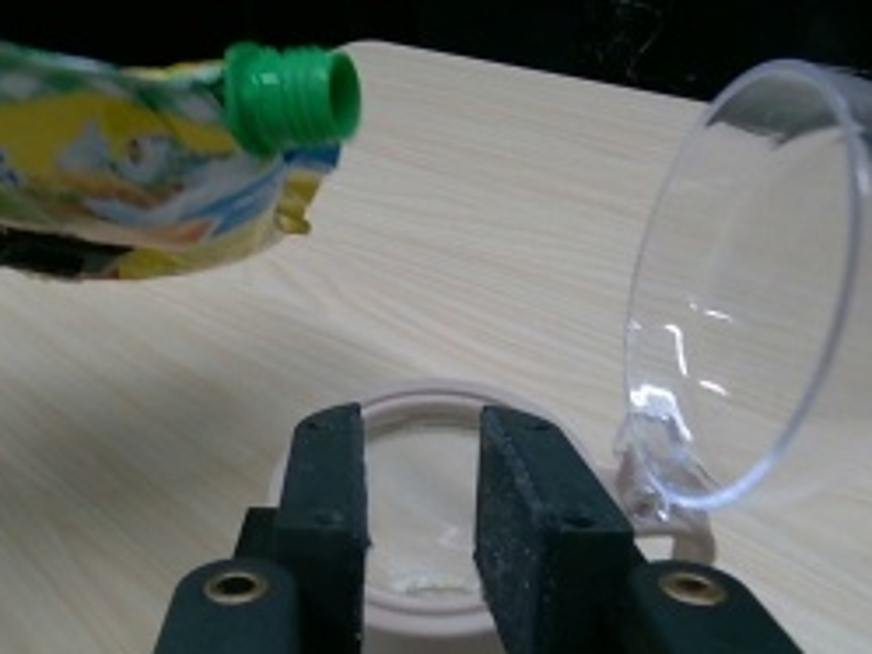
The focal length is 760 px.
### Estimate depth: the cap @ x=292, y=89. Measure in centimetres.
13

